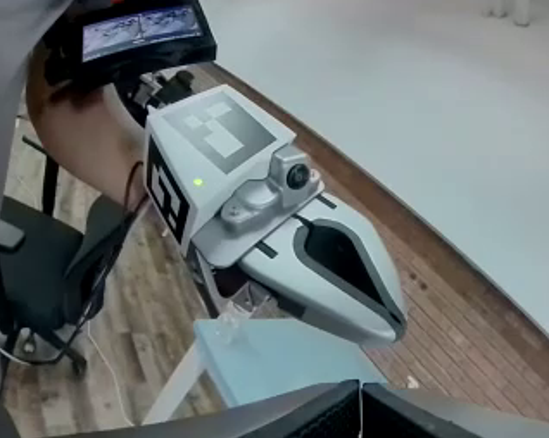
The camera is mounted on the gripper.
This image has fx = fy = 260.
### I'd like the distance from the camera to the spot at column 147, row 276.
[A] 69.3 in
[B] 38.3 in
[A] 69.3 in

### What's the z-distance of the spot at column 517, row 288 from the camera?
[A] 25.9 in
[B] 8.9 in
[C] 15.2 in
[A] 25.9 in

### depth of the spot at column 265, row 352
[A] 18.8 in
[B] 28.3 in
[B] 28.3 in

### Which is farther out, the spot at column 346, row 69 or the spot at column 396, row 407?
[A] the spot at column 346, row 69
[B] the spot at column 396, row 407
[A] the spot at column 346, row 69

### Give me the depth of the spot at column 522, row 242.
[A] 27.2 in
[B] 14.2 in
[A] 27.2 in

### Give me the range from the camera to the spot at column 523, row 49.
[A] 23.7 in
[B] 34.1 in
[B] 34.1 in

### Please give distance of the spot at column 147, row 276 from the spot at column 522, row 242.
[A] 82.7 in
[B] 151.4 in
[A] 82.7 in

